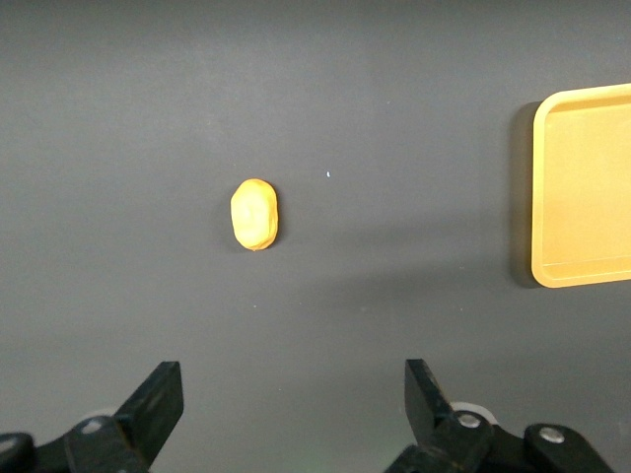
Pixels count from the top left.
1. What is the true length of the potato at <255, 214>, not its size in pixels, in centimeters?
Looks like 9.1 centimeters.
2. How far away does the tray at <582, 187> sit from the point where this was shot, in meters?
0.524 meters from the camera.
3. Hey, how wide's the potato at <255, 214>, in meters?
roughly 0.061 meters
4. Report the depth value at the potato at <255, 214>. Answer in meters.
It's 0.476 meters away.
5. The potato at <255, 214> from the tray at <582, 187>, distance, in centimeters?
The distance is about 44.7 centimeters.
